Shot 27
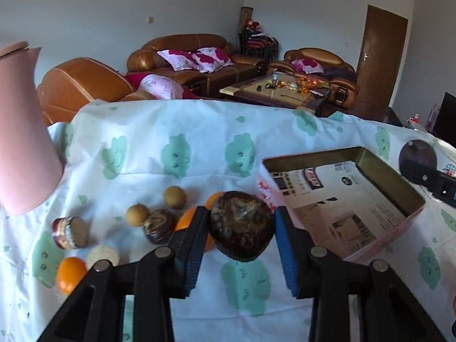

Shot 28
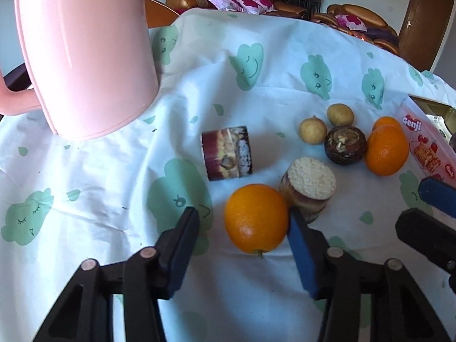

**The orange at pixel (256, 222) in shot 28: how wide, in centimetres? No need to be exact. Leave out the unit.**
3

